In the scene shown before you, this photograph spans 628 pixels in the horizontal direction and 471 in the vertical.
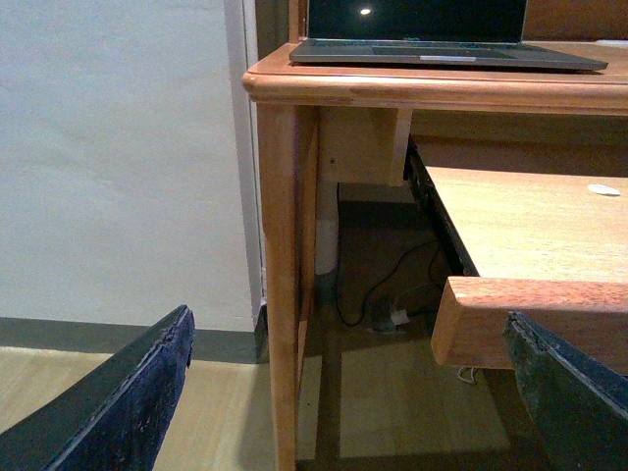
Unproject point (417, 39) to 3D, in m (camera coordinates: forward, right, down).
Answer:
(0.536, 0.143, -0.278)

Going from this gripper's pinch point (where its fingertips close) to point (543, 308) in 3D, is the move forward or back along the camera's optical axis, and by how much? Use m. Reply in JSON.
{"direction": "forward", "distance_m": 0.082}

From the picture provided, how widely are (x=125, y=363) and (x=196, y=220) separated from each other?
72.2 centimetres

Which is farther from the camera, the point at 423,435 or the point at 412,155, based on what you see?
the point at 423,435

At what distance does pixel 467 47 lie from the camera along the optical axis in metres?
0.444

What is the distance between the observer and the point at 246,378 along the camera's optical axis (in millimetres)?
923

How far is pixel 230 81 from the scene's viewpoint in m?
0.637

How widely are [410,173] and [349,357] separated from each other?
685 millimetres

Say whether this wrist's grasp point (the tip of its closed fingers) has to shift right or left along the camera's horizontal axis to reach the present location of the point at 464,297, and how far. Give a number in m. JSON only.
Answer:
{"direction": "right", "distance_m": 0.063}

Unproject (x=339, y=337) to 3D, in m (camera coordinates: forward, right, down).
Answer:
(1.031, 0.067, 0.252)

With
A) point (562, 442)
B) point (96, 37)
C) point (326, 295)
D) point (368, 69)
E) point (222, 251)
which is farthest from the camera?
point (326, 295)

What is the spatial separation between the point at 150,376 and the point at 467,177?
337 mm

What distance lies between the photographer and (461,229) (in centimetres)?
27.2

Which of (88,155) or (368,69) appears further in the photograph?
(88,155)

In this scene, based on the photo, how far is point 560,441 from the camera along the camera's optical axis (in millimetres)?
82

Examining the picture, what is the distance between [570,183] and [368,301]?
83.7 centimetres

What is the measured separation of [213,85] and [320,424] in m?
0.695

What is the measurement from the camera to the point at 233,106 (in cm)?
65.3

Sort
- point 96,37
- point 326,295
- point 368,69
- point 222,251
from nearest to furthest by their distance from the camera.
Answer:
point 368,69 < point 96,37 < point 222,251 < point 326,295

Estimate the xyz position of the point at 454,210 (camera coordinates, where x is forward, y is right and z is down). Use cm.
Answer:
(29.8, 10.7, -2.3)

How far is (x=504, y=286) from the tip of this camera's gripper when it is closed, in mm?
126

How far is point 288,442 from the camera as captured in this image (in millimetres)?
652

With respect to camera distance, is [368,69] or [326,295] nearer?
[368,69]

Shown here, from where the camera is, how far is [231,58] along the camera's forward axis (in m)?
0.621

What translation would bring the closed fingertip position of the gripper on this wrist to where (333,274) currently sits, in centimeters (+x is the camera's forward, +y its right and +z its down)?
(97.0, 4.4, 6.9)

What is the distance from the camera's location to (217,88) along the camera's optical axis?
64.2 cm
